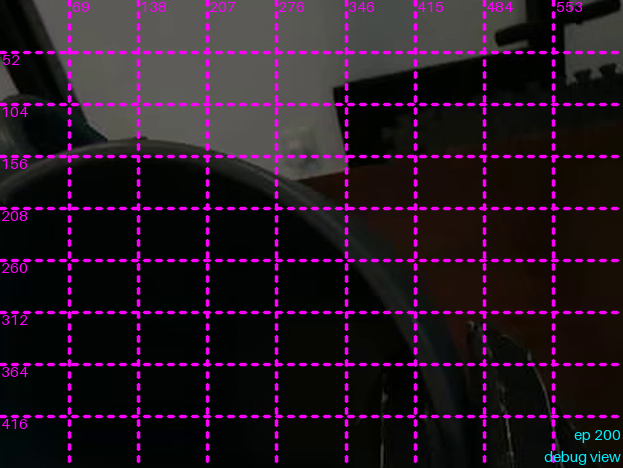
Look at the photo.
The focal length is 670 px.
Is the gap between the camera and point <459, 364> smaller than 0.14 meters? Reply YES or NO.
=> YES
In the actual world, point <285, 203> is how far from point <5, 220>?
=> 0.046 meters
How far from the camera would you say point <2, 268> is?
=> 0.116 meters
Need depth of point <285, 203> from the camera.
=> 0.089 meters
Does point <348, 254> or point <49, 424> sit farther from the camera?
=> point <49, 424>
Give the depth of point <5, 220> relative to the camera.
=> 0.107 meters
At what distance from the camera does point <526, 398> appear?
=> 0.079 meters
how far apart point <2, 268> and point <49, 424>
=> 0.036 meters
